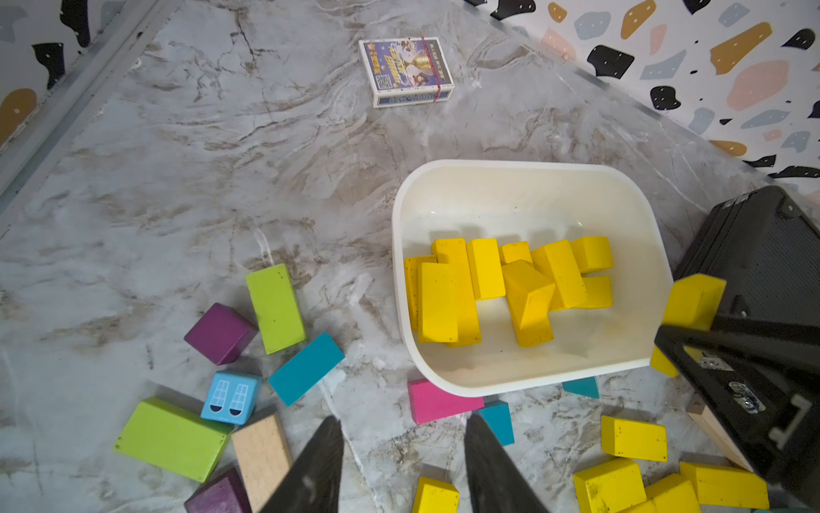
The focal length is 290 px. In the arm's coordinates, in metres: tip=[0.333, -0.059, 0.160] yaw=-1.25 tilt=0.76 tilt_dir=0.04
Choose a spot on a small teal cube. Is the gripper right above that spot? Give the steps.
Small teal cube: pixel (235, 387)
Going straight down, the gripper lands at: (360, 382)
Offset right in the picture ~ -0.087 m
Offset up in the picture ~ 0.001 m
Picture right, in the arm's axes = (cos(yaw), sin(yaw)) = (cos(-1.25), sin(-1.25)) = (0.315, -0.949)
Picture up, in the arm's axes = (-sin(yaw), cos(yaw)) = (0.949, 0.315)
Move = offset right * picture right + offset up * picture up = -0.087 * (0.315, -0.949) + 0.001 * (0.949, 0.315) = (-0.026, 0.083) m
Target = tip + move = (0.333, -0.059) + (-0.026, 0.083) = (0.307, 0.024) m
Length of the move = sqrt((-0.026)**2 + 0.083**2) = 0.087 m
Lined up (within 0.02 m)? 0.087 >= 0.02, so no
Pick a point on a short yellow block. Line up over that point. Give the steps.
Short yellow block: pixel (482, 248)
Going straight down, the gripper lands at: (360, 382)
Offset right in the picture ~ 0.099 m
Offset up in the picture ~ 0.102 m
Picture right, in the arm's axes = (cos(yaw), sin(yaw)) = (cos(-1.25), sin(-1.25)) = (0.315, -0.949)
Picture up, in the arm's axes = (-sin(yaw), cos(yaw)) = (0.949, 0.315)
Move = offset right * picture right + offset up * picture up = 0.099 * (0.315, -0.949) + 0.102 * (0.949, 0.315) = (0.128, -0.062) m
Target = tip + move = (0.333, -0.059) + (0.128, -0.062) = (0.461, -0.121) m
Length of the move = sqrt(0.128**2 + (-0.062)**2) = 0.142 m
Lined up to begin with (within 0.02 m)? 0.142 >= 0.02, so no
